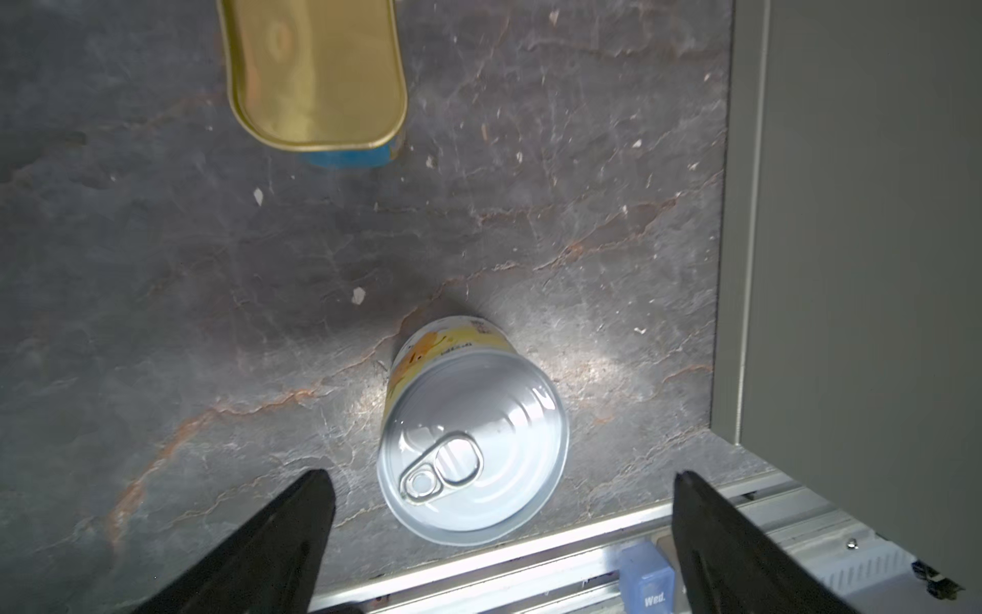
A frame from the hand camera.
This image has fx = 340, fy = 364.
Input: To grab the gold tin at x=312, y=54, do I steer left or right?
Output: Left.
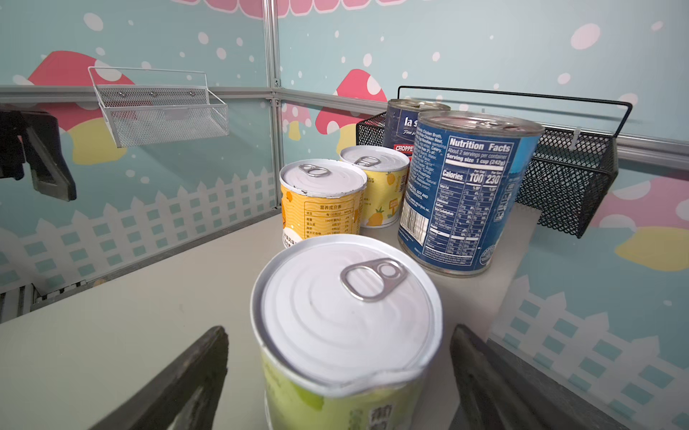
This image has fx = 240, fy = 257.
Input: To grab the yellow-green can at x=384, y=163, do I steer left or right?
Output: Right.
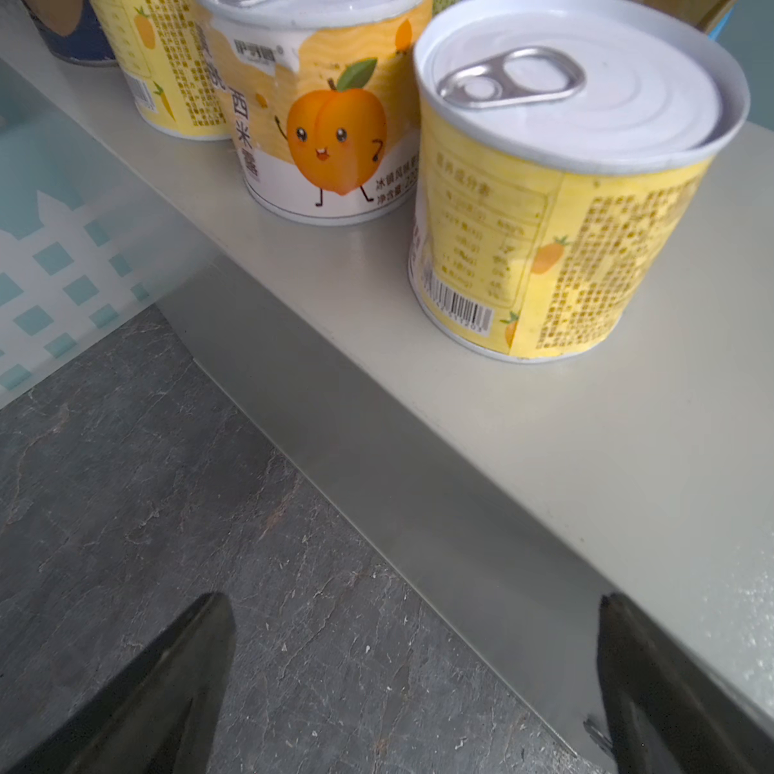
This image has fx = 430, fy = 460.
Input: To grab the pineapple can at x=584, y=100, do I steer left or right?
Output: Right.
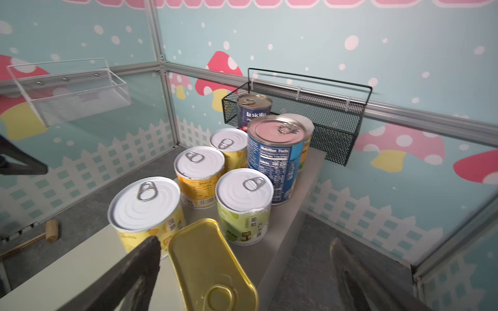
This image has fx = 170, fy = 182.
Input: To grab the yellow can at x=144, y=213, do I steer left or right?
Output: Left.
